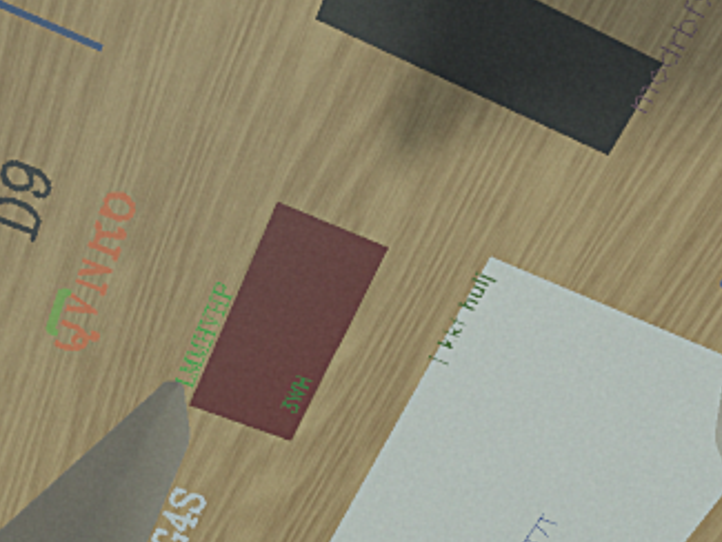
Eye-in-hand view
A straight line from the surface at (27, 392) to the surface at (132, 272) would be 4.9 centimetres long.
The camera depth at the surface at (27, 392) is 23.6 centimetres.
In camera coordinates, the surface at (132, 272) has a depth of 21.4 centimetres.
Of the surface at (589, 523) and the surface at (283, 261), the lower depth value goes to the surface at (283, 261).
Ranking the surface at (129, 212) and the surface at (261, 458) by depth, the farther comes out as the surface at (261, 458).
In camera coordinates, the surface at (454, 89) has a depth of 18.1 centimetres.
Straight-line distance, the surface at (589, 523) to the surface at (283, 261): 12.0 centimetres.
